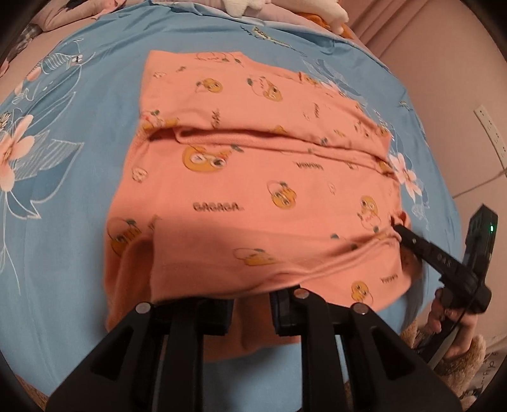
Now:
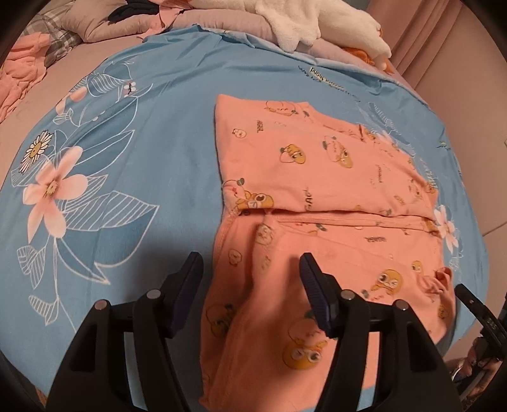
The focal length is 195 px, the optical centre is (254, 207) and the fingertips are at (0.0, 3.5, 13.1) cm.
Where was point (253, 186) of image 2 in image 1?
[166, 114]
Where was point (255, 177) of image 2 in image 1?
[169, 107]
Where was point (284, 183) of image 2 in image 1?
[194, 106]
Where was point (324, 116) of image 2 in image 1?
[258, 63]
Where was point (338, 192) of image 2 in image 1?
[256, 115]
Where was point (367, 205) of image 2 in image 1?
[292, 129]
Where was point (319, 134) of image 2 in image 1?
[245, 73]
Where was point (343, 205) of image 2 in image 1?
[260, 125]
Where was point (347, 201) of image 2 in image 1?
[266, 122]
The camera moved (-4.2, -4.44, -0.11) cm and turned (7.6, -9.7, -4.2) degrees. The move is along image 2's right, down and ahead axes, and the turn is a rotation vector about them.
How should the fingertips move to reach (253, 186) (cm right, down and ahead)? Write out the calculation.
In image 1: (166, 114)
Lens distortion: too large to triangulate
Depth by eye ≈ 15.0 cm
Right of the camera = (x - centre x) × depth / focal length = (253 - 254) × 15.0 / 195 = -0.1 cm
Down from the camera = (y - centre y) × depth / focal length = (186 - 207) × 15.0 / 195 = -1.6 cm
From the fingertips = (right, down, depth) - fingertips = (-0.1, -1.6, 15.0) - (0.0, 3.5, 13.1) = (-0.1, -5.1, 1.9) cm
Between the fingers? no
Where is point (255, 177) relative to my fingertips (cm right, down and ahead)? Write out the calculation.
In image 1: (169, 107)
Lens distortion: too large to triangulate
Depth by eye ≈ 15.4 cm
Right of the camera = (x - centre x) × depth / focal length = (255 - 254) × 15.4 / 195 = 0.1 cm
Down from the camera = (y - centre y) × depth / focal length = (177 - 207) × 15.4 / 195 = -2.4 cm
From the fingertips = (right, down, depth) - fingertips = (0.1, -2.4, 15.4) - (0.0, 3.5, 13.1) = (0.1, -5.9, 2.3) cm
Between the fingers? no
